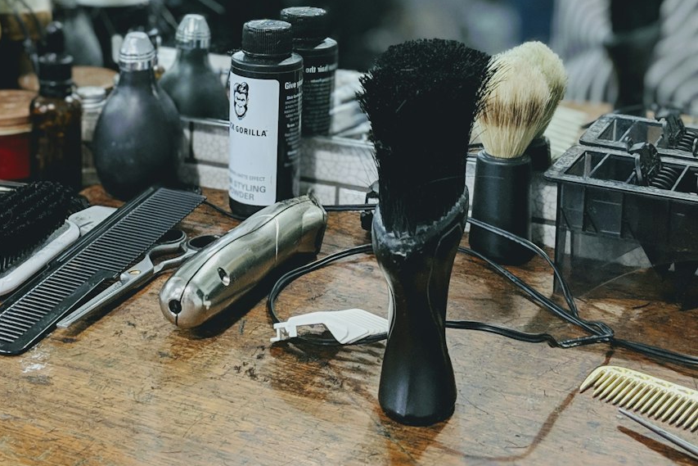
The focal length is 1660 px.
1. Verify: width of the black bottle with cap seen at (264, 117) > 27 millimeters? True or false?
true
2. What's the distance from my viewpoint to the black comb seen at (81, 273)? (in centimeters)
approx. 86.6 centimeters
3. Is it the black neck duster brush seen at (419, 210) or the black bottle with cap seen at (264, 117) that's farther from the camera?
the black bottle with cap
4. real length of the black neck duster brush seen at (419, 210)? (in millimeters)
approx. 166 millimeters
